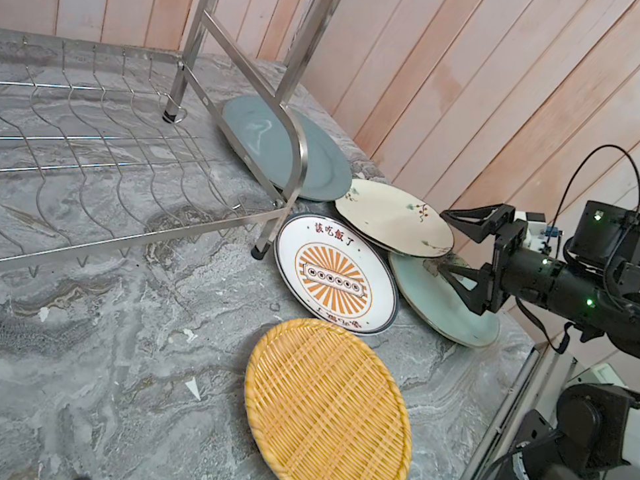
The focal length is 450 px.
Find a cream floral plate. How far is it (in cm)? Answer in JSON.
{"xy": [387, 215], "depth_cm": 70.9}
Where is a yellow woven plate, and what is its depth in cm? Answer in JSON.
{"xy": [329, 424], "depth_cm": 42.0}
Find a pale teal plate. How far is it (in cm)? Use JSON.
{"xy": [427, 292], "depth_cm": 64.2}
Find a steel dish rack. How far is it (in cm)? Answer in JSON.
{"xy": [8, 149], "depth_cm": 44.1}
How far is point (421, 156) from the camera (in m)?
0.866
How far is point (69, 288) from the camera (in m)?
0.383
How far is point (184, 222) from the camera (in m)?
0.500
